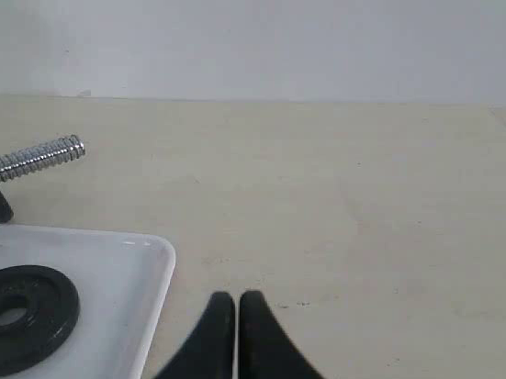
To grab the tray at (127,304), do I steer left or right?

left

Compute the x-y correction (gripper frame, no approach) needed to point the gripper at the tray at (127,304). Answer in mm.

83mm to the left, 115mm down

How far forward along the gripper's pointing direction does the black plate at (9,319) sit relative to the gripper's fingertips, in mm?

173mm

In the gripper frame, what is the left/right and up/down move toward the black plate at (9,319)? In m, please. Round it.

0.16m to the left, 0.12m down

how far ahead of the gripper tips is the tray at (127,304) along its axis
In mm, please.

185mm

